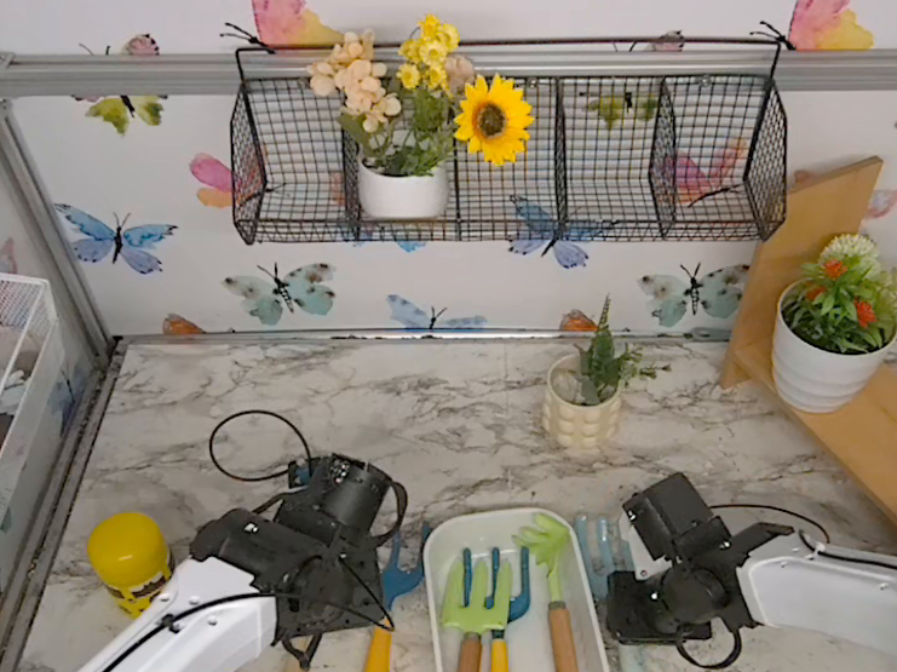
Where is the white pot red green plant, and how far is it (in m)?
(831, 337), 0.967 m
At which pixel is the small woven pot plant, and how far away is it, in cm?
(582, 391), 104.4 cm
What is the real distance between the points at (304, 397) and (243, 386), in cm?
8.4
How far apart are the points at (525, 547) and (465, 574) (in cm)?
7.3
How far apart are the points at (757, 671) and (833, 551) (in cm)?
33.4
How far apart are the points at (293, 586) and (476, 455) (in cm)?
55.4
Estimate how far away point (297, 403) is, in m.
1.170
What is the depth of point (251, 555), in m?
0.582
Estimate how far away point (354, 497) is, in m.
0.670
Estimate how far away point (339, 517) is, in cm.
66.0
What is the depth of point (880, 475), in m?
1.014
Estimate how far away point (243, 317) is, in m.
1.252
